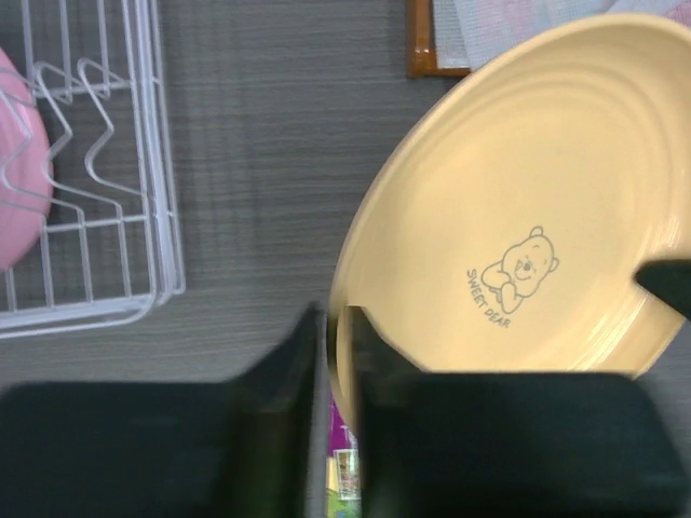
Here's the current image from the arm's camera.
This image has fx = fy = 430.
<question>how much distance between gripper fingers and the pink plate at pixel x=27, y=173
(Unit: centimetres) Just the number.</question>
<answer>31.8</answer>
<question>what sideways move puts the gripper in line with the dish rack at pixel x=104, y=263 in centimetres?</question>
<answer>19.6 to the left</answer>
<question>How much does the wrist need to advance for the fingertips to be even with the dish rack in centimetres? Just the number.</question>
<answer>14.1</answer>
